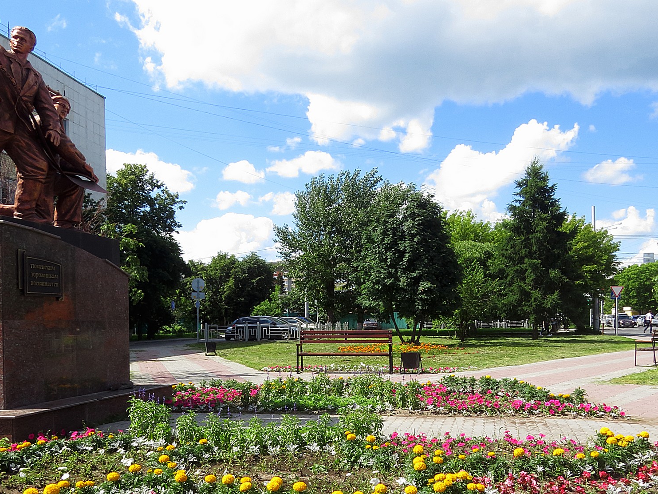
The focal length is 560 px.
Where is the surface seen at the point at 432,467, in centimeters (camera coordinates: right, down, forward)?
(81, 172, 436)

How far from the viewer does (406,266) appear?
2282cm

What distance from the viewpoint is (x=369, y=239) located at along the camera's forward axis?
82.3ft

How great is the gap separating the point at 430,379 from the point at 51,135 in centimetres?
822

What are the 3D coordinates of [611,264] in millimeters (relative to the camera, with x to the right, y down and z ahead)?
(23693, 1508, 46219)

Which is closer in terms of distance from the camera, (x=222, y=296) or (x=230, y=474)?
(x=230, y=474)

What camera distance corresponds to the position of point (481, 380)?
913cm

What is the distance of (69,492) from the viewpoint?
3960 millimetres

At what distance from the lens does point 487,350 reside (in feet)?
69.8

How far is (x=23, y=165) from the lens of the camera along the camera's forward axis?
723 cm

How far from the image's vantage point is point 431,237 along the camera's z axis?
2308 centimetres

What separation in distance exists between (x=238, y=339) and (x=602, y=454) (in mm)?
29962

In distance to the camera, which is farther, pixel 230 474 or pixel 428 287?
pixel 428 287

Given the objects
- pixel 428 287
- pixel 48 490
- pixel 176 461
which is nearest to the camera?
pixel 48 490

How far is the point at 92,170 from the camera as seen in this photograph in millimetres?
8055

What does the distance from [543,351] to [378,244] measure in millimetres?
7845

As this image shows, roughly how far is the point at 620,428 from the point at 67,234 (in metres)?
7.30

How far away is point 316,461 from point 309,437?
1.23ft

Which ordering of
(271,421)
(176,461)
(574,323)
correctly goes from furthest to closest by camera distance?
(574,323) → (271,421) → (176,461)

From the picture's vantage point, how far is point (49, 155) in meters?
7.64

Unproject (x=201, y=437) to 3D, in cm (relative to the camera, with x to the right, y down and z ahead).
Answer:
(-119, 178, 530)

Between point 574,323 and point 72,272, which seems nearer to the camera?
point 72,272

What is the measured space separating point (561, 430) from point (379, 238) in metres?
17.6
